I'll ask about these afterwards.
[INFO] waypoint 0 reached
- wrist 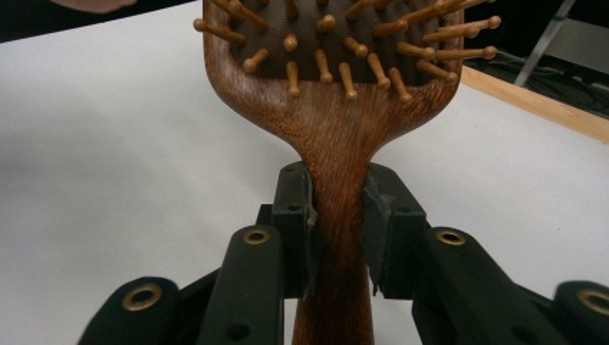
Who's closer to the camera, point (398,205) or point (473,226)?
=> point (398,205)
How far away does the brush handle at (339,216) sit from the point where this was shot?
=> 8.5 cm
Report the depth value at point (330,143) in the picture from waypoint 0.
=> 8.1 cm
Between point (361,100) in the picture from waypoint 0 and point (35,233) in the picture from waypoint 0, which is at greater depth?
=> point (35,233) in the picture from waypoint 0
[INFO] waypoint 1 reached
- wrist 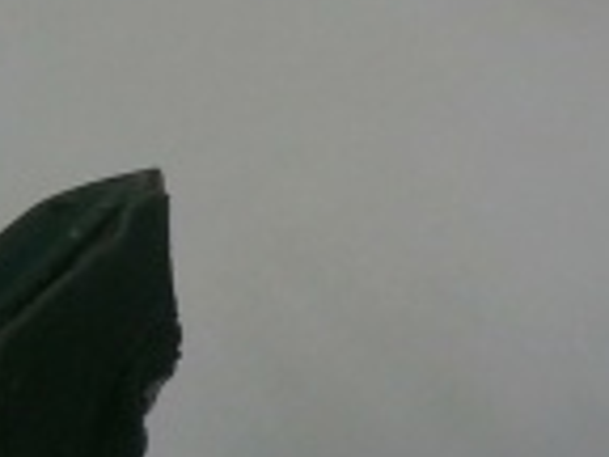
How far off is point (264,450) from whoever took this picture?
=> 18.0 cm
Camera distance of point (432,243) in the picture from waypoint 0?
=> 6.6 cm
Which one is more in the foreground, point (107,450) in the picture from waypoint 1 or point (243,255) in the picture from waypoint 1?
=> point (107,450) in the picture from waypoint 1
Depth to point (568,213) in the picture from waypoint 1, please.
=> 20.7 cm
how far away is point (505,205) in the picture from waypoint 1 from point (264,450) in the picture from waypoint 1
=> 7.8 cm
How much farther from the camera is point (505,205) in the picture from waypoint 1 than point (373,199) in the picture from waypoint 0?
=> 13.3 cm
